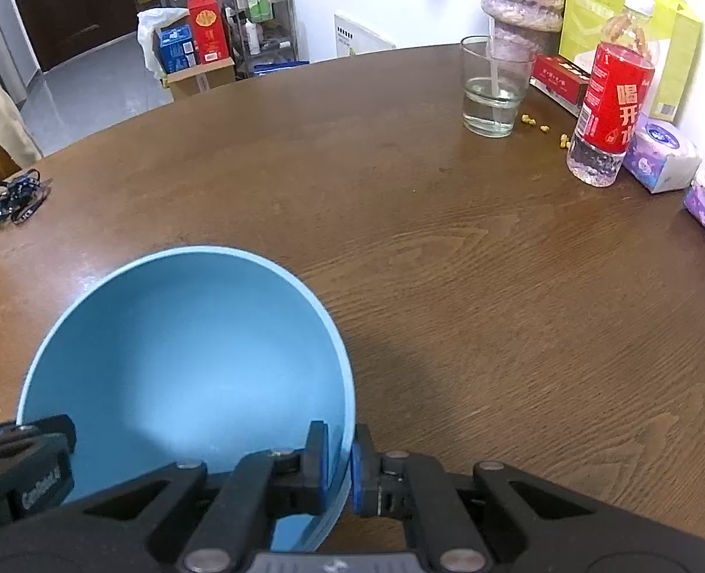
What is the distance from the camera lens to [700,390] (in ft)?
0.85

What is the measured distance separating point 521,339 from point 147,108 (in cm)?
253.7

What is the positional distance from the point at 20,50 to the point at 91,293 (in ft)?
15.20

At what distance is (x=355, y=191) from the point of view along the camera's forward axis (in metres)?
0.40

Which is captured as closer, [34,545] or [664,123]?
[34,545]

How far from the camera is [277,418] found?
0.596ft

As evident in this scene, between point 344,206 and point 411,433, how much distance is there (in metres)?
0.21

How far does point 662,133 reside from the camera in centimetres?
38.1

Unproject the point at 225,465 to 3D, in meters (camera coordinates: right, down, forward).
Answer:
(-0.058, 0.081, 0.180)

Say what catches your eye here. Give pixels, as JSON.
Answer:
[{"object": "glass", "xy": [494, 88]}]

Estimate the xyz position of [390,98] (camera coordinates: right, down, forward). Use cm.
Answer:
(5.0, -24.4, 52.5)

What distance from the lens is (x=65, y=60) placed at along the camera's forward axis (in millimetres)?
3267

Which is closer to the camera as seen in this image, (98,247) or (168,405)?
(168,405)

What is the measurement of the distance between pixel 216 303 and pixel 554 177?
1.259ft

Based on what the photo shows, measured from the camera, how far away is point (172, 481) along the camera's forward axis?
7.5 centimetres

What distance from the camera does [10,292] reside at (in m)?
0.35

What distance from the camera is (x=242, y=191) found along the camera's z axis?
0.41 metres

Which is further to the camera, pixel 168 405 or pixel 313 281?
pixel 313 281
